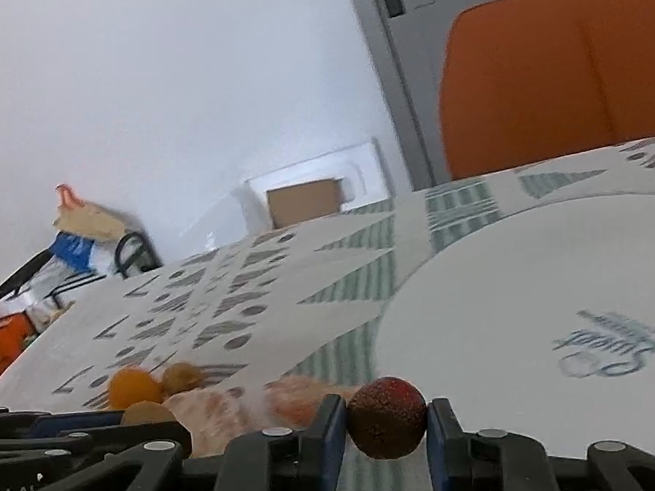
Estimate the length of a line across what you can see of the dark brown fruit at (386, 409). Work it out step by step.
True size ≈ 2.0 cm
Edge pixels: (386, 377), (386, 459)
Apparent size = 459 − 377 = 82 px
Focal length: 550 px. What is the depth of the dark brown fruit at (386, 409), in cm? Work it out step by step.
Distance = focal length × true size ÷ apparent size = 550 × 2.0 ÷ 82 = 13.4 cm
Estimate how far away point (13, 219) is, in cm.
191.3
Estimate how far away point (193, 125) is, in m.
1.715
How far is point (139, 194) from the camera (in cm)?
183.9
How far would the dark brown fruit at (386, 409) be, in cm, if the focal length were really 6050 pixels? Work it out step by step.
Distance = focal length × true size ÷ apparent size = 6050 × 2.0 ÷ 82 = 147.6 cm
